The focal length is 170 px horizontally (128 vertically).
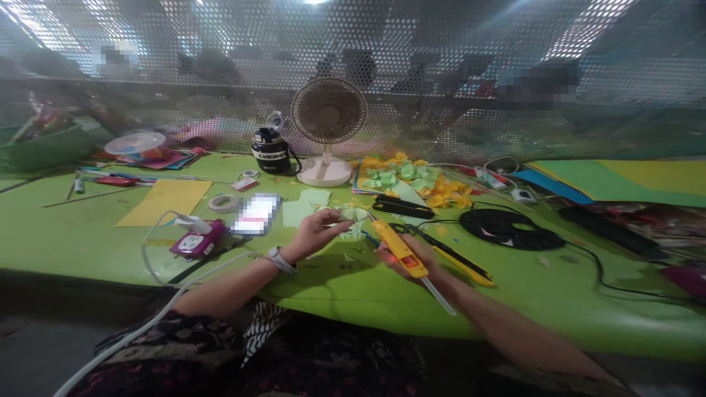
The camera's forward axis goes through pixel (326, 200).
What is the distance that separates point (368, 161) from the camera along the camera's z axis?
2.025ft

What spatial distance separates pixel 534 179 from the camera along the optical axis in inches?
21.73

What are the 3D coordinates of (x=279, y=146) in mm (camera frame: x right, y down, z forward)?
(-145, -221, 533)

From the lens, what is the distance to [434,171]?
1.862 ft

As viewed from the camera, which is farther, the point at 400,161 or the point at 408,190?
the point at 400,161

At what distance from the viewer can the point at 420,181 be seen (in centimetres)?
50.0

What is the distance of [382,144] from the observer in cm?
78.0

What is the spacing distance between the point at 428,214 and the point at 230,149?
784 mm

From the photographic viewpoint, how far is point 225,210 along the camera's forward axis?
46.6 centimetres

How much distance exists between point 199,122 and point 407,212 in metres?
1.121

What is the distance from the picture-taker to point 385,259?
0.821ft

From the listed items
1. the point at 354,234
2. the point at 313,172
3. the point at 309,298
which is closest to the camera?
the point at 309,298

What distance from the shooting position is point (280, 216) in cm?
44.8

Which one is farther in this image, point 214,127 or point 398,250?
point 214,127

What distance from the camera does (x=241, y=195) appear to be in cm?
50.1

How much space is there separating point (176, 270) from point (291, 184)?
1.249 ft

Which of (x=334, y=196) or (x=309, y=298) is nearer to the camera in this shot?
(x=309, y=298)

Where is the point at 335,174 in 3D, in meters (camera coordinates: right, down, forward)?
(0.031, -0.115, 0.561)

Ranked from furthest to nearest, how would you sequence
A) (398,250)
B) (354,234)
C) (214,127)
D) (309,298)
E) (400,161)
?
(214,127)
(400,161)
(354,234)
(309,298)
(398,250)

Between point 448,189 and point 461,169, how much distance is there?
0.716ft

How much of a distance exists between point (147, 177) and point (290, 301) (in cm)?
66.5

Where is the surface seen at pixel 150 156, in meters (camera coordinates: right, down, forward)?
(-0.618, -0.206, 0.601)

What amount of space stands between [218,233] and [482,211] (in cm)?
67.7
